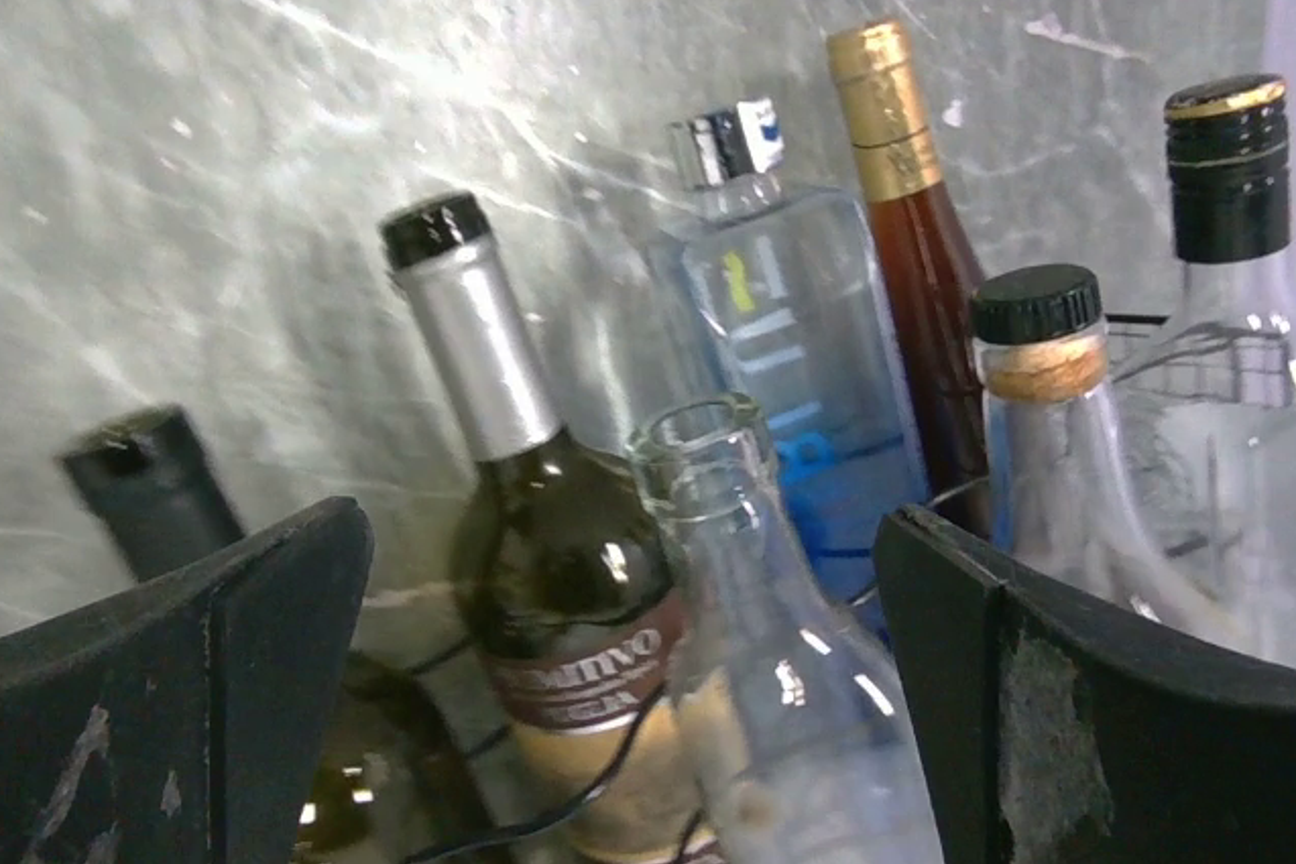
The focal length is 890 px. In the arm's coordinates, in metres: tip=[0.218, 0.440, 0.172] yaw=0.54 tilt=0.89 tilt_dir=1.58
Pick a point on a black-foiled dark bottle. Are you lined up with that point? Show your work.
Black-foiled dark bottle: pixel (389, 804)
Going straight down, the gripper lands at: (371, 407)
Gap right in the picture ~ -0.017 m (measured in the arm's xy plane; from this camera angle, the point appears right of the landing spot)
Gap up in the picture ~ -0.097 m
Picture right, in the arm's axes = (cos(yaw), sin(yaw)) = (cos(0.54), sin(0.54)) = (0.858, 0.514)
Picture up, in the arm's axes = (-sin(yaw), cos(yaw)) = (-0.514, 0.858)
Move = gap right * picture right + gap up * picture up = -0.017 * (0.858, 0.514) + (-0.097) * (-0.514, 0.858) = (0.035, -0.092) m
Target = tip + move = (0.218, 0.440) + (0.035, -0.092) = (0.253, 0.348) m
Length of the move = sqrt(0.035**2 + (-0.092)**2) = 0.098 m
Lined up (within 0.02 m)? 0.098 >= 0.02, so no
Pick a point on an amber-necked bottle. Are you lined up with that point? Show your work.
Amber-necked bottle: pixel (928, 265)
Going straight down, the gripper lands at: (371, 407)
Gap right in the picture ~ 0.194 m
Gap up in the picture ~ 0.047 m
Picture right, in the arm's axes = (cos(yaw), sin(yaw)) = (cos(0.54), sin(0.54)) = (0.858, 0.514)
Picture up, in the arm's axes = (-sin(yaw), cos(yaw)) = (-0.514, 0.858)
Move = gap right * picture right + gap up * picture up = 0.194 * (0.858, 0.514) + 0.047 * (-0.514, 0.858) = (0.142, 0.140) m
Target = tip + move = (0.218, 0.440) + (0.142, 0.140) = (0.360, 0.580) m
Length of the move = sqrt(0.142**2 + 0.140**2) = 0.199 m
Lined up (within 0.02 m)? 0.199 >= 0.02, so no
